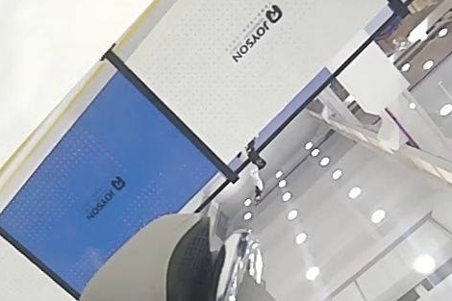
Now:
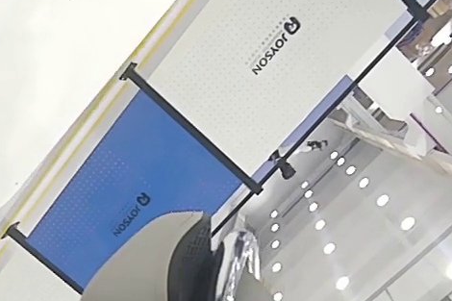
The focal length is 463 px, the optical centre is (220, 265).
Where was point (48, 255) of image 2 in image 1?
[18, 237]
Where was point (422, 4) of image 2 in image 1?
[403, 0]
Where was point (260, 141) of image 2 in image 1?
[237, 129]
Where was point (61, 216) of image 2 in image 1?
[32, 198]
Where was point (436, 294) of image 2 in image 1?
[402, 287]
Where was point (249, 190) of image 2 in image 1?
[225, 178]
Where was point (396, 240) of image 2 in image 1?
[366, 233]
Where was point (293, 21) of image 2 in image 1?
[275, 10]
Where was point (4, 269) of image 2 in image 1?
out of view
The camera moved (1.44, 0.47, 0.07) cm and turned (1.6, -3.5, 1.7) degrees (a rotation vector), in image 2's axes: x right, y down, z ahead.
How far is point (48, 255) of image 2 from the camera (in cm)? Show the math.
Match in image 1: (18, 237)
Lens distortion: small
Corrected for the turn = (18, 237) rotated by (-1.6, 3.5, -1.7) degrees = (51, 256)
Shift in x = 51 − 48 = 3 px, too small to triangulate
Estimated depth ≈ 398.3 cm
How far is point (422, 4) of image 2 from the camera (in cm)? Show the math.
Match in image 1: (403, 0)
Lens distortion: too large to triangulate
Estimated depth ≈ 263.7 cm
